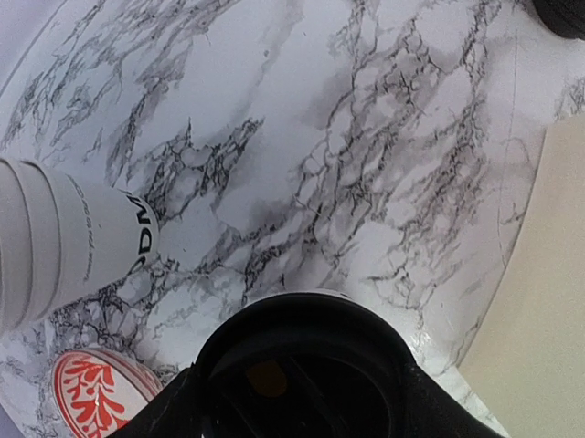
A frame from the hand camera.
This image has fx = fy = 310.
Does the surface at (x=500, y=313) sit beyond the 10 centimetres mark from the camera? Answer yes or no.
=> yes
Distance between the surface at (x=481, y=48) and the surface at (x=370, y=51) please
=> Just about 9.6 centimetres.
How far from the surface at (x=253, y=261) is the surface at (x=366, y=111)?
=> The distance is about 13.2 centimetres.
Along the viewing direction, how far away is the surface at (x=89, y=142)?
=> The surface at (x=89, y=142) sits about 22.6 centimetres away.
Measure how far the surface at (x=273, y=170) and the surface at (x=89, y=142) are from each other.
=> It's about 17.5 centimetres.
